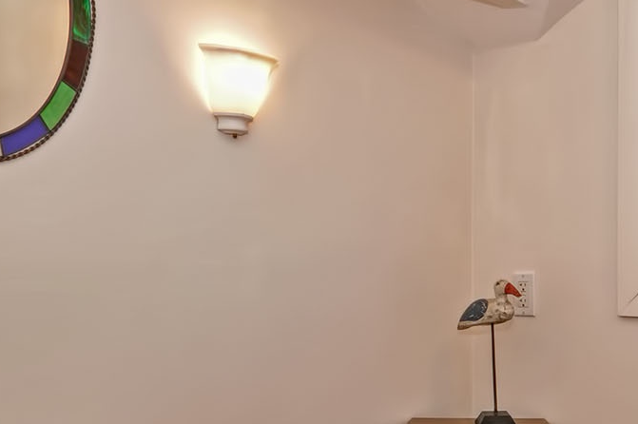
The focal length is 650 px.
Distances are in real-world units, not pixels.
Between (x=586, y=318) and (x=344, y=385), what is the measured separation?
695 mm

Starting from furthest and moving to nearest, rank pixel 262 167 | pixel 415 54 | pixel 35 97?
pixel 415 54 → pixel 262 167 → pixel 35 97

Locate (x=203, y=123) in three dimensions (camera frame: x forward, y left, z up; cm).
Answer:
(160, 26, 20)

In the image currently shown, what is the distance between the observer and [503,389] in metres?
1.92

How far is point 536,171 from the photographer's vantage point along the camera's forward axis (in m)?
1.90

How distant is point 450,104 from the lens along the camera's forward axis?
2057 millimetres

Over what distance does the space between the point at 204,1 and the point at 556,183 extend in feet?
3.44

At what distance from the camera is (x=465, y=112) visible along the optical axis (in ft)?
6.86

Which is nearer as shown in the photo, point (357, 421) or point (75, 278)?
point (75, 278)

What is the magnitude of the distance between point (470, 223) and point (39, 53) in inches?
50.2

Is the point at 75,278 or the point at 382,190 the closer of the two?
the point at 75,278

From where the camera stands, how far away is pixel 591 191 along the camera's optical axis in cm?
173

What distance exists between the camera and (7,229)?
1.35 meters

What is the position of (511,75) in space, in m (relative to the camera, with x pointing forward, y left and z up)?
(2.00, -0.60, 0.42)

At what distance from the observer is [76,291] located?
4.62ft

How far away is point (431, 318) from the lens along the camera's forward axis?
195 centimetres

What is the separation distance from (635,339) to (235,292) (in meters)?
1.03

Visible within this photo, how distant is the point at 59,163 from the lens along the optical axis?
142 cm

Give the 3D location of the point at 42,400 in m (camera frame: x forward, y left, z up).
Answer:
(1.35, 0.54, -0.38)

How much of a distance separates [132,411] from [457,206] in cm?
113

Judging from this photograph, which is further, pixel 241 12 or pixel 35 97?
pixel 241 12

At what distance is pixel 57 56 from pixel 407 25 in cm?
99

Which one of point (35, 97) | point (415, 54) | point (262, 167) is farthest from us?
point (415, 54)
